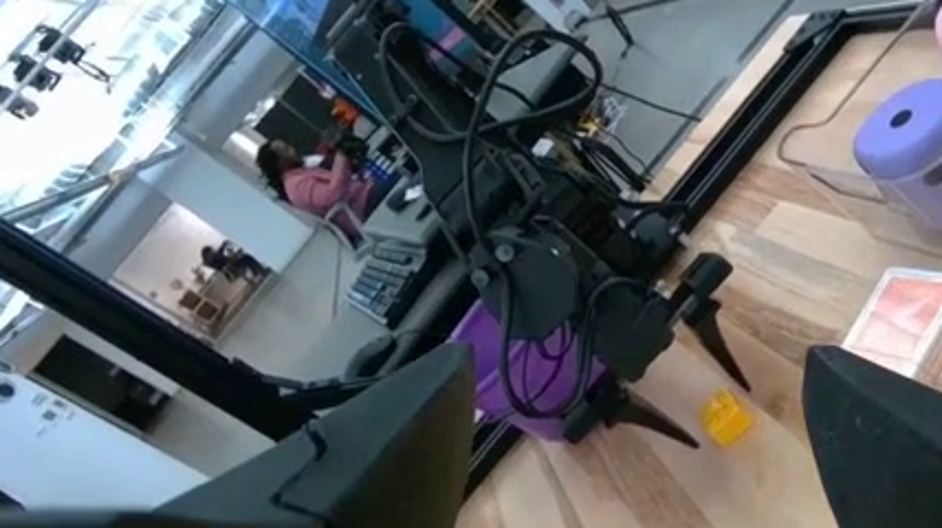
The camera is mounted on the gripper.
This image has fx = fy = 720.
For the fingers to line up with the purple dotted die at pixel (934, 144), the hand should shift two hundred twenty-eight millimetres right.
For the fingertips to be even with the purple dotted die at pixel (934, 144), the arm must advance three hundred seventy-seven millimetres.
